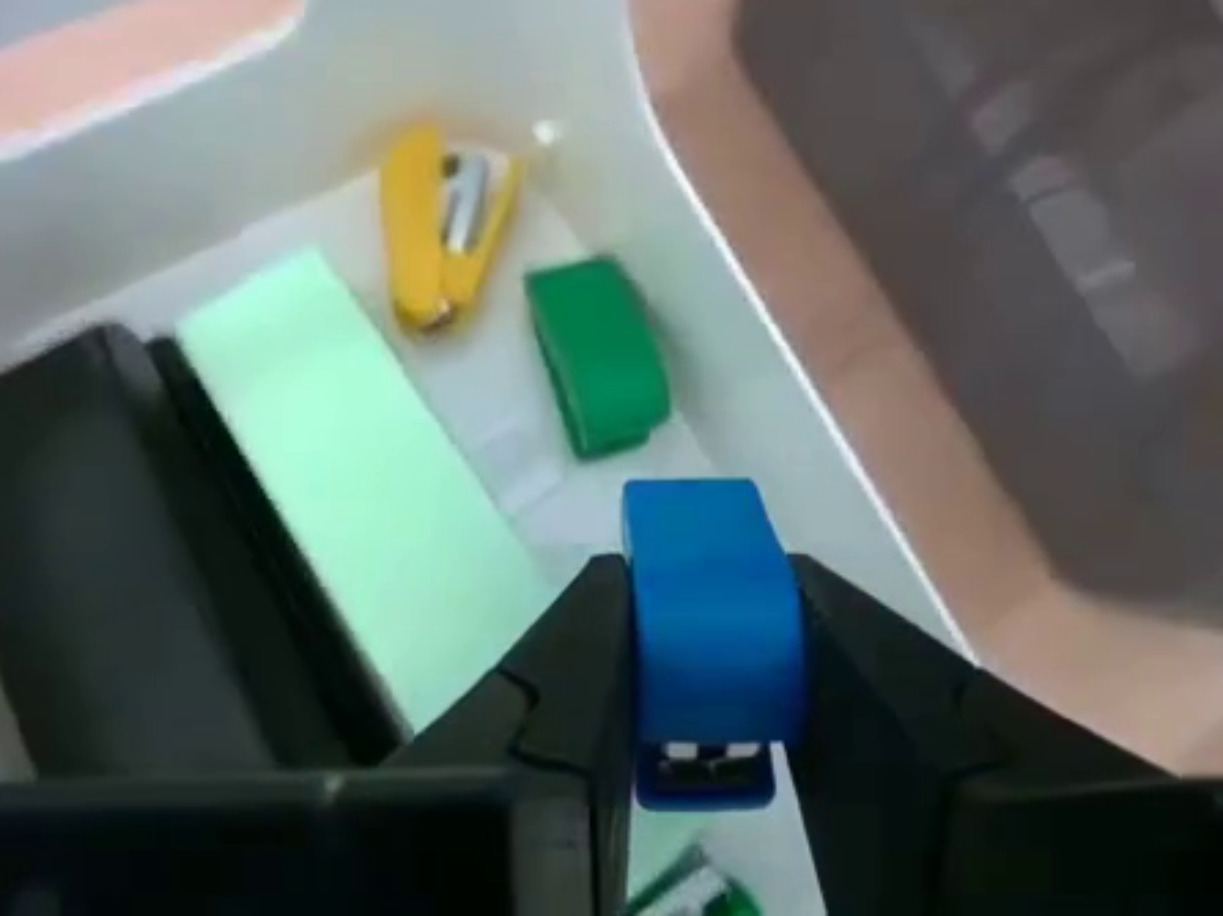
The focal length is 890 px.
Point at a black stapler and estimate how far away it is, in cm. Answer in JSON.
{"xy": [78, 547], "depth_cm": 11.9}
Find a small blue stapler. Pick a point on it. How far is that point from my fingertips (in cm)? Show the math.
Where the fingertips would meet: at (701, 587), depth ≈ 11.0 cm
Small blue stapler: at (708, 588), depth ≈ 8.7 cm
Forward = object depth - fingertip depth = 8.7 - 11.0 = -2.3 cm
Right of the fingertips ≈ -0.1 cm
Down from the fingertips ≈ -0.4 cm
Distance = √(forward² + right² + down²) = √((-2.3)² + (-0.1)² + (-0.4)²) = 2.3 cm
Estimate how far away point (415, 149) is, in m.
0.167
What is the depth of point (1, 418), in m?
0.125
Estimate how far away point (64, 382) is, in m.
0.128
